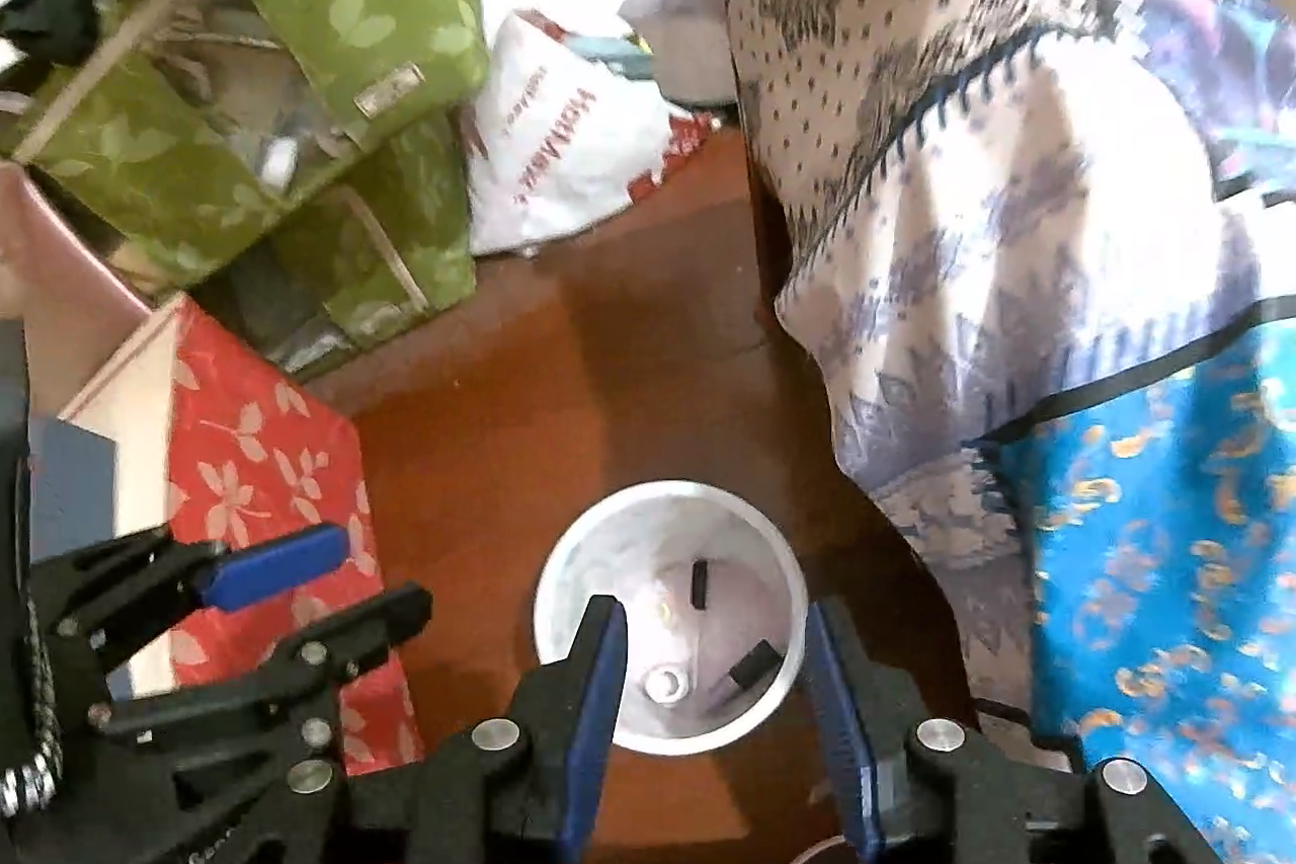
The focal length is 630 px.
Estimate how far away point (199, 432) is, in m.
0.401
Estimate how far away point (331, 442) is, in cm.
63.0
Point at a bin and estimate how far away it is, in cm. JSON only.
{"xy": [671, 615], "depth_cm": 55.5}
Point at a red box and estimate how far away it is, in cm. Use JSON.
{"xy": [252, 461], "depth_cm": 46.7}
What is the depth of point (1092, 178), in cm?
14.5
